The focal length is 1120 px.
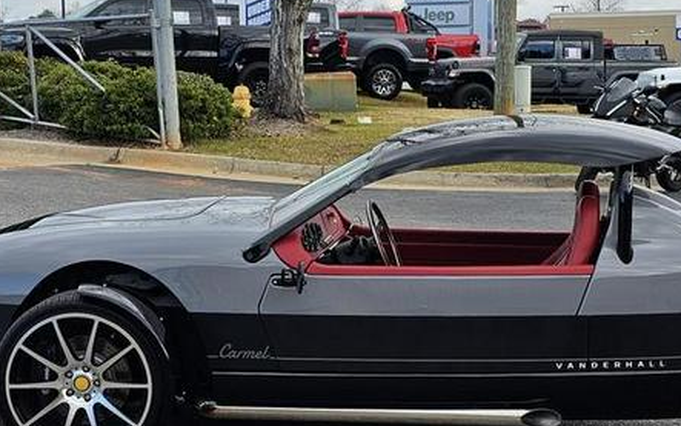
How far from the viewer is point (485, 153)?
450 centimetres

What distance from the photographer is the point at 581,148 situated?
175 inches

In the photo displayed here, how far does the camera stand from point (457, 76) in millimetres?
24387

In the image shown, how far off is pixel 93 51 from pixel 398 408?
1779 cm

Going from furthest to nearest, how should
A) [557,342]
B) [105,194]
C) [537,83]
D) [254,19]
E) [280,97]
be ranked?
[254,19] > [537,83] > [280,97] > [105,194] > [557,342]

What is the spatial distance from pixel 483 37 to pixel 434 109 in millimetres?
21691

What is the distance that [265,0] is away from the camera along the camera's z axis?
131ft

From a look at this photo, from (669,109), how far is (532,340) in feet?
25.0

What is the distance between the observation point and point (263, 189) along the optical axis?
42.5 ft

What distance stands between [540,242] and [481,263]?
0.30 m

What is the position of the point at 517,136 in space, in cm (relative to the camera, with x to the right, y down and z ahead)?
(72, -31, 452)

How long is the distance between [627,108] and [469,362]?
8.51 m

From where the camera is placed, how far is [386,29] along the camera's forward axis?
91.2 feet

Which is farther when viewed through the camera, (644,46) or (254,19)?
(254,19)

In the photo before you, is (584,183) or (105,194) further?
(105,194)

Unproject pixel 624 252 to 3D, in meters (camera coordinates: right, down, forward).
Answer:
(1.12, 0.16, 4.35)

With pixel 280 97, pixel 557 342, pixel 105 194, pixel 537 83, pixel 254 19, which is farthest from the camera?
pixel 254 19

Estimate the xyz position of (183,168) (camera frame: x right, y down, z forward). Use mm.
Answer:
(-2019, -575, 14556)

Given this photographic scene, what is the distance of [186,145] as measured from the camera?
50.8 feet

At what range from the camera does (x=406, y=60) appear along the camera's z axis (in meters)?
25.6

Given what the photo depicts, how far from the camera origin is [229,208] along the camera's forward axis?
5073mm

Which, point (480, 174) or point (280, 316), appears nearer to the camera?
point (280, 316)

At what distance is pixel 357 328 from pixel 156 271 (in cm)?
83
